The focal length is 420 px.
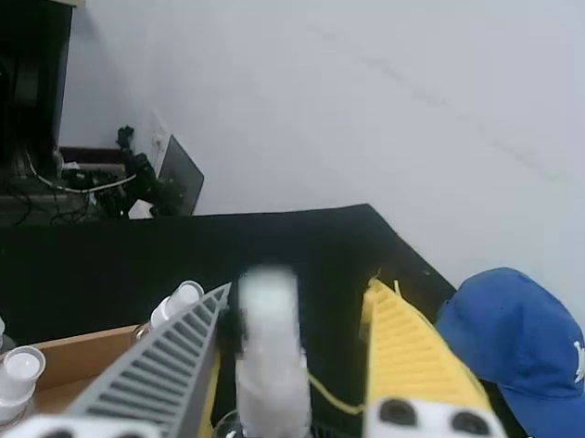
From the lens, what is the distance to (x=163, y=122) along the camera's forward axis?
1.655 m

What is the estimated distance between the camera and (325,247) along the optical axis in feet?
2.371

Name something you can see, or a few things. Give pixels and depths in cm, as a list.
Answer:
- blue cap [515, 349]: 61.8 cm

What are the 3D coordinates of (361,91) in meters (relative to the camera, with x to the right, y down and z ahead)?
(0.150, -0.280, 0.920)

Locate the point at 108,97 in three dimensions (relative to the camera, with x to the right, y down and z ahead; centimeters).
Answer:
(-77.4, -51.2, 177.0)

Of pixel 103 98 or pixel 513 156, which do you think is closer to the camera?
pixel 513 156

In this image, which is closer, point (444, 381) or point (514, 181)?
point (444, 381)

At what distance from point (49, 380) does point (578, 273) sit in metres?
0.709

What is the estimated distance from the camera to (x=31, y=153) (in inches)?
67.48

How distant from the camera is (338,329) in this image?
55.9 centimetres

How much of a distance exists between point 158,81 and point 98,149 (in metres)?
0.426

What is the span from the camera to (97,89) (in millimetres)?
1748

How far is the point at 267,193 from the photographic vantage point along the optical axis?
1198 mm

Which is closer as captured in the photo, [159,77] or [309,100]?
[309,100]

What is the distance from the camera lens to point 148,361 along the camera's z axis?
9.0 centimetres

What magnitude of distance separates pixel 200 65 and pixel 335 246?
959 mm

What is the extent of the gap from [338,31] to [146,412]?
3.275 ft

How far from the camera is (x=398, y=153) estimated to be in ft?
2.821
